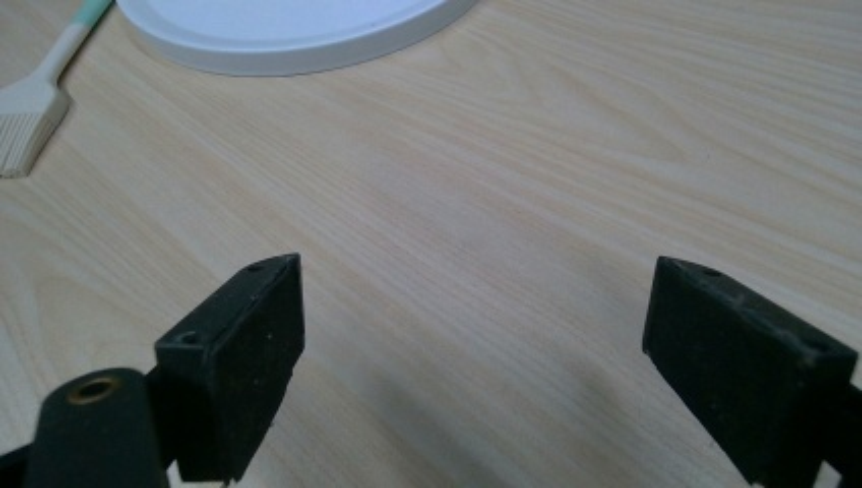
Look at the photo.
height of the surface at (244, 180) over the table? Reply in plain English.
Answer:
It's 0.0in up.
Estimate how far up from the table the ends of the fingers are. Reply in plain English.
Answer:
The drop is 0.8in.
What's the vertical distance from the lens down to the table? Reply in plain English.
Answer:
It's 4.7in up.
